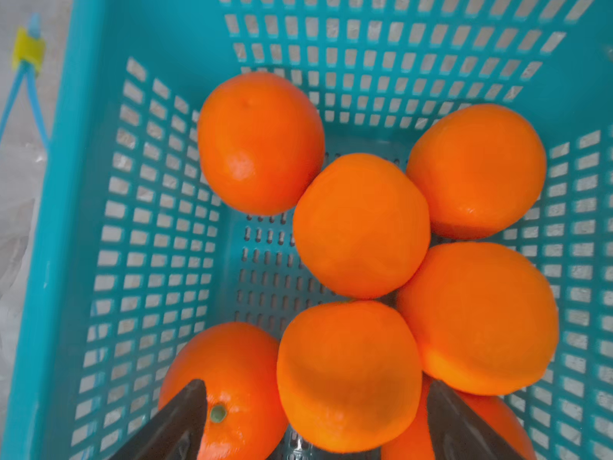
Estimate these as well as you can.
Operator: Can you tell how far the surface at (216, 330) is from the camera?
Robot: 0.160 meters
Operator: Where along the depth axis is the surface at (224, 106), counting from the camera?
Robot: 0.141 meters
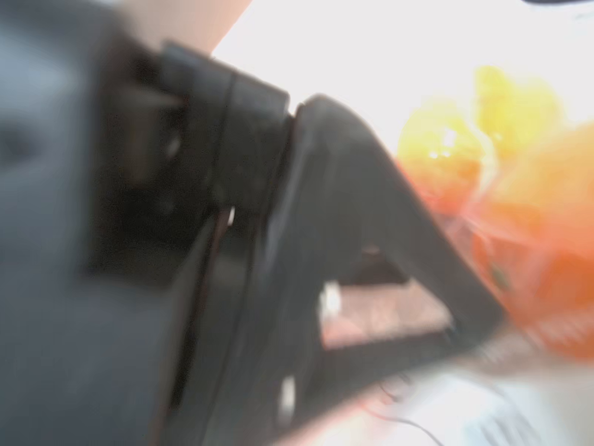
Operator: Can you tell how far the surface at (407, 404) is from the camera?
Robot: 0.112 meters
Operator: Where along the depth axis is the surface at (455, 391), counting from the camera?
Robot: 0.108 meters
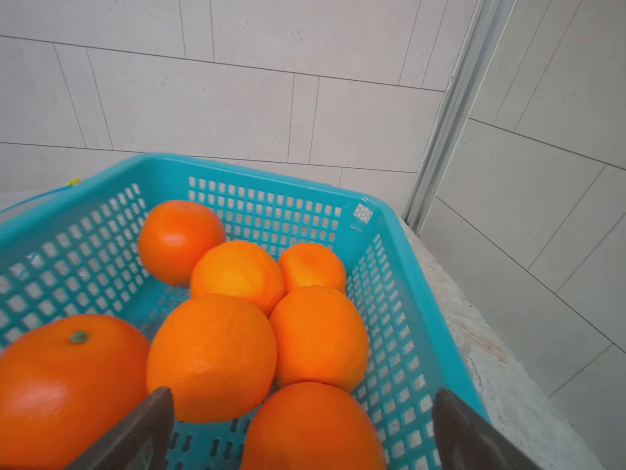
Operator: Can you tell how far the surface at (183, 427) is from the camera?
Robot: 0.173 meters
Operator: Where along the depth axis is the surface at (126, 227), counting from the camera?
Robot: 0.241 meters
